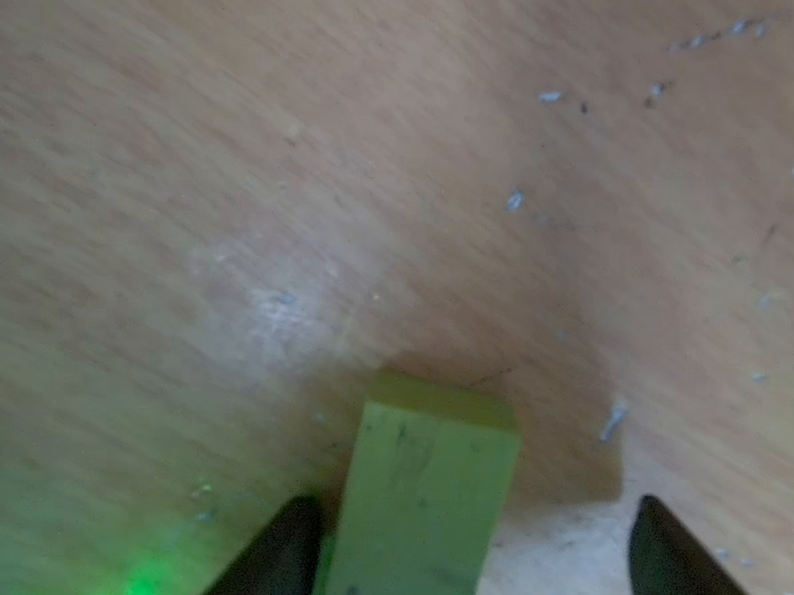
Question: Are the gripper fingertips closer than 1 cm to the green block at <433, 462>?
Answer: no

